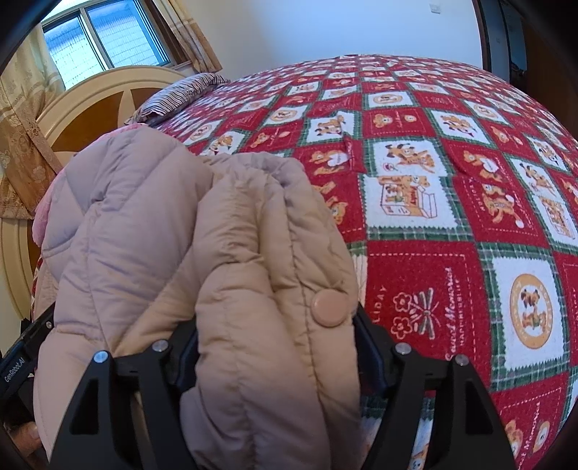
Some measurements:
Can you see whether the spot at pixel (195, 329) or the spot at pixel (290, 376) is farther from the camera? The spot at pixel (195, 329) is the farther one.
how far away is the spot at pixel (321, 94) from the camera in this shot Roughly 38.3 centimeters.
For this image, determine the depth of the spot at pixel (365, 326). Around 8.6 centimeters.
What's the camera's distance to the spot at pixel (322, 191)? 19.0 centimeters.
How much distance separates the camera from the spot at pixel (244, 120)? Maybe 36.9 centimeters.
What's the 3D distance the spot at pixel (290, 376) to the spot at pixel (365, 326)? Somewhere around 4.1 centimeters.
